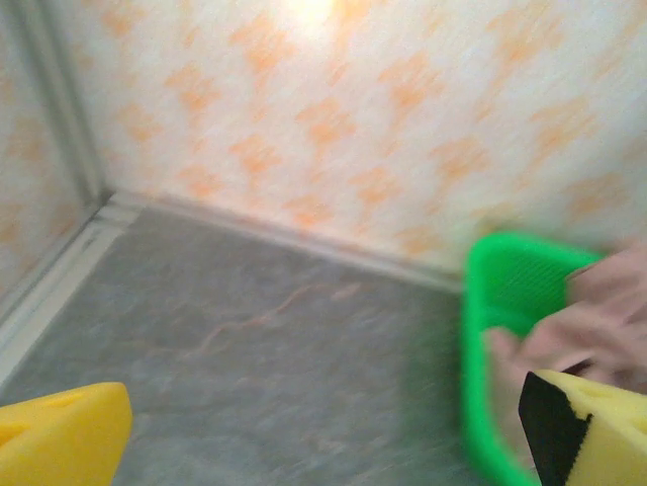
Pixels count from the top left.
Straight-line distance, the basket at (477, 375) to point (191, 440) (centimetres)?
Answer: approx 24.8 centimetres
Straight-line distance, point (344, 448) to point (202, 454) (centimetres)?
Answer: approx 12.4 centimetres
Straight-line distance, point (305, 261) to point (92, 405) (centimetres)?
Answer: approx 41.2 centimetres
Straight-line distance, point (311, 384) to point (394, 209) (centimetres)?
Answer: approx 21.7 centimetres
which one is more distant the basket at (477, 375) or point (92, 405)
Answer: The basket at (477, 375), I'd say.
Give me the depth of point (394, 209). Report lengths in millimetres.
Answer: 467 millimetres.
